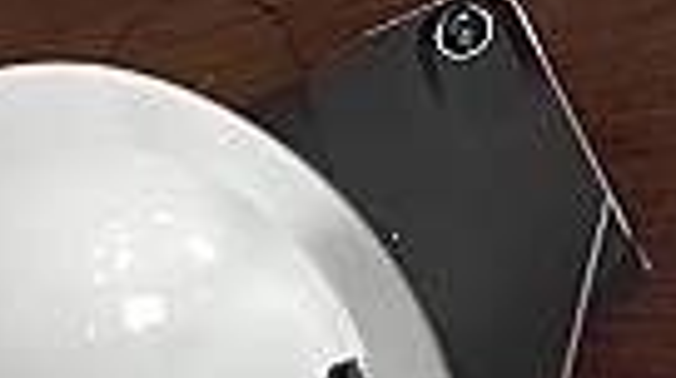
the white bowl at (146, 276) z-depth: 0.142 m
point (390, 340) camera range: 0.124 m
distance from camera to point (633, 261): 0.425 m
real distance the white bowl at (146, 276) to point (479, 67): 0.382 m
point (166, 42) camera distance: 0.830 m
